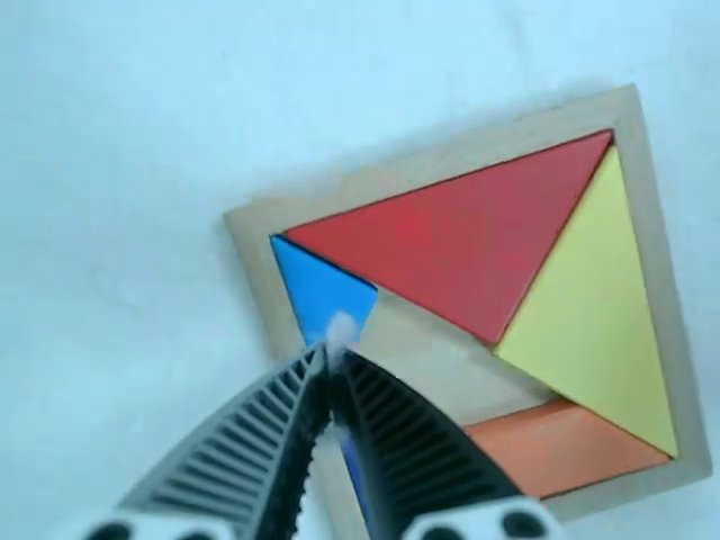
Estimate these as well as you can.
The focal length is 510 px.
| camera range to point column 275, row 118 | 5.8 in |
| line length point column 275, row 118 to point column 172, row 223 | 1.7 in |
| point column 172, row 223 observed depth | 5.9 in |
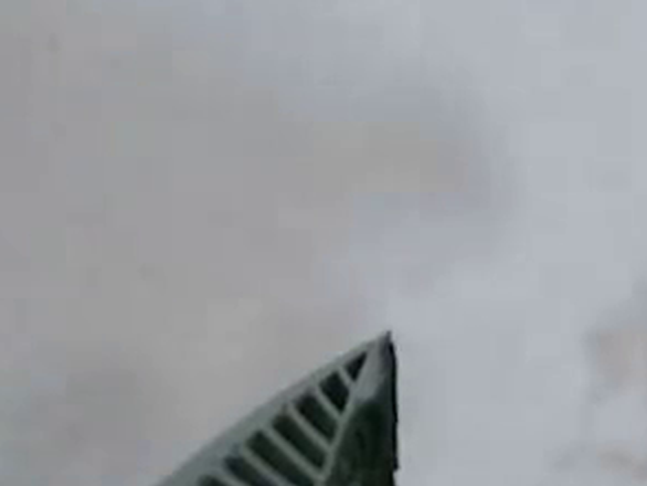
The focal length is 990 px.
| camera range to point column 334, row 127 | 6.3 in |
| line length point column 334, row 127 to point column 118, row 248 | 1.5 in |
| point column 414, row 416 observed depth | 6.2 in |
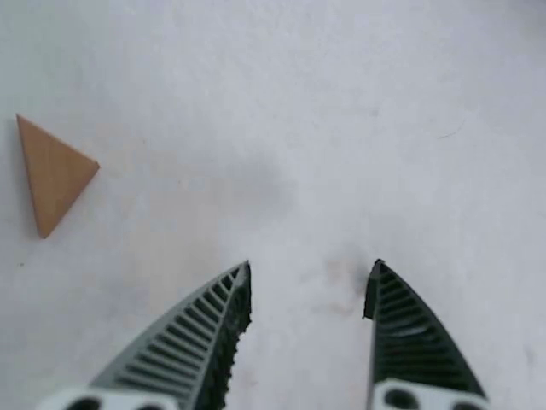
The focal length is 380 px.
| camera range to point column 53, row 320 | 5.7 in |
| line length point column 409, row 291 to point column 78, row 118 | 5.6 in |
| point column 78, row 118 observed depth | 6.2 in |
